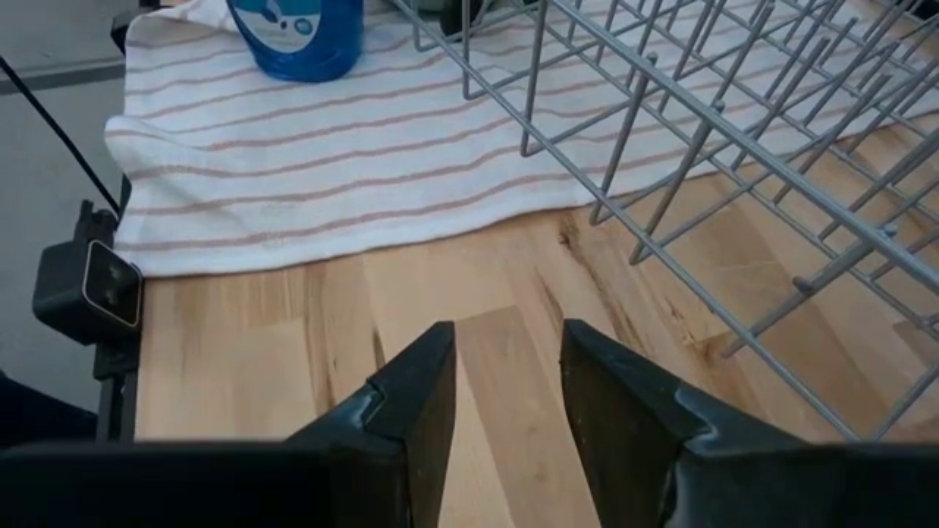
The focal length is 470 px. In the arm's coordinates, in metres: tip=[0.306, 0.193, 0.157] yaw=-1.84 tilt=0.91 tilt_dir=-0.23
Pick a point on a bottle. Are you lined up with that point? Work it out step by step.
Bottle: pixel (301, 34)
Spot straight below the gripper: (505, 456)
Gap right in the picture ≈ -0.148 m
Gap up in the picture ≈ 0.296 m
Picture right, in the arm's axes = (cos(yaw), sin(yaw)) = (cos(-1.84), sin(-1.84)) = (-0.266, -0.964)
Picture up, in the arm's axes = (-sin(yaw), cos(yaw)) = (0.964, -0.266)
Move = gap right × picture right + gap up × picture up = -0.148 × (-0.266, -0.964) + 0.296 × (0.964, -0.266) = (0.325, 0.064) m
Target = tip + move = (0.306, 0.193) + (0.325, 0.064) = (0.631, 0.257) m
Length of the move = √(0.325² + 0.064²) = 0.331 m
Lined up (within 0.02 m)? 0.331 ≥ 0.02, so no
